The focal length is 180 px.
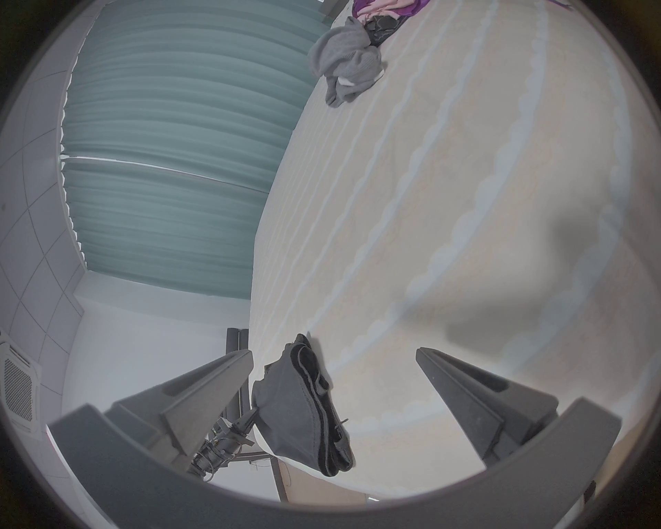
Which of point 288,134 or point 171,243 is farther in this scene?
point 171,243

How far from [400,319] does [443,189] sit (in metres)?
0.111

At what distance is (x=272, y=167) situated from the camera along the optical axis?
1.402 meters

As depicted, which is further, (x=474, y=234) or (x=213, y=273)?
(x=213, y=273)

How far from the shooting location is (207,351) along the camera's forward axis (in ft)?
5.733

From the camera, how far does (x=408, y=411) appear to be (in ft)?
0.353

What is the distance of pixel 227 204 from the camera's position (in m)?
1.501

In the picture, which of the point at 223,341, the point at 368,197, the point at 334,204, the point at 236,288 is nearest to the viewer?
the point at 368,197

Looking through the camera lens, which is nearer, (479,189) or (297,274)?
(479,189)

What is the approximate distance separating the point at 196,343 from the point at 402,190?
251.8 cm

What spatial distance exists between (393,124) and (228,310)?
2.633 meters

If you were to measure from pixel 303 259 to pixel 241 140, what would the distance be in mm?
1438

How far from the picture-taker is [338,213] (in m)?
0.256

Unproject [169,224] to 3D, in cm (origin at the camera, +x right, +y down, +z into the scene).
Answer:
(-163.6, -40.9, 141.9)

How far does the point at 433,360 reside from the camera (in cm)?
7.0

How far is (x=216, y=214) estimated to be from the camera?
1.537 m

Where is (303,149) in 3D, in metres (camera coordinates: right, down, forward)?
(-0.096, -0.412, 0.572)

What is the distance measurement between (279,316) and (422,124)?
1.475 feet

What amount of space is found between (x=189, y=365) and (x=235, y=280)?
4.002 ft

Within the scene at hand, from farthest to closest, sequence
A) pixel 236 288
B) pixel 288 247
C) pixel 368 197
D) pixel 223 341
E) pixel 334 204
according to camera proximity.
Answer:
pixel 236 288, pixel 223 341, pixel 288 247, pixel 334 204, pixel 368 197

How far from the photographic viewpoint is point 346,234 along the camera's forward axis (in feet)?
0.753

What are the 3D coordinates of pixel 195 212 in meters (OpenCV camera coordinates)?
(-1.302, -0.505, 1.445)

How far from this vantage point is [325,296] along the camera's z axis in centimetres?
25.0
